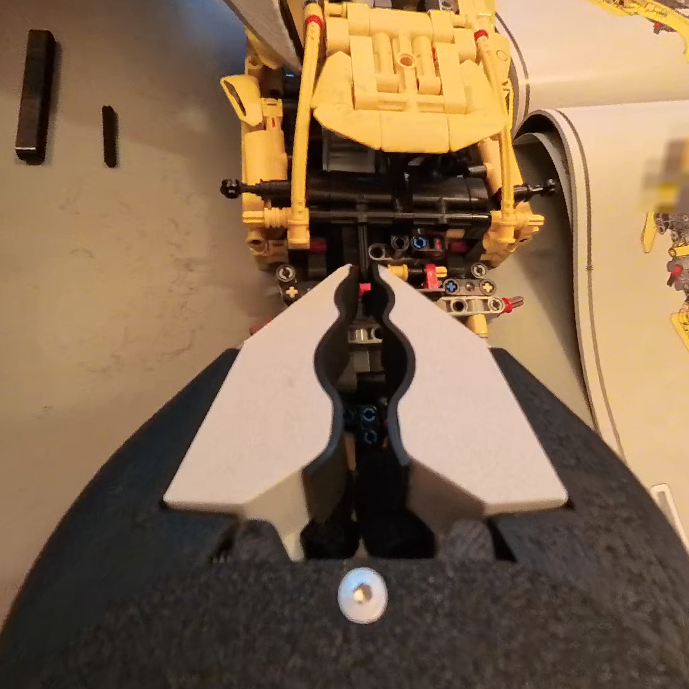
Would you say the yellow lego vehicle seen at (389, 120) or the spot at pixel (232, 90) is farther from the camera?
Answer: spot at pixel (232, 90)
Would you say the spot at pixel (112, 405) or the spot at pixel (313, 475) is farther from the camera?
Answer: spot at pixel (112, 405)
Would you say the spot at pixel (284, 114) or the spot at pixel (134, 648) is farther from the camera?
Answer: spot at pixel (284, 114)
Would you say the spot at pixel (56, 382) or the spot at pixel (519, 79) is farther from the camera?
Answer: spot at pixel (519, 79)
Distance, the yellow lego vehicle seen at (389, 120) to the spot at pixel (284, 114), in centimeters?
Answer: 5.4
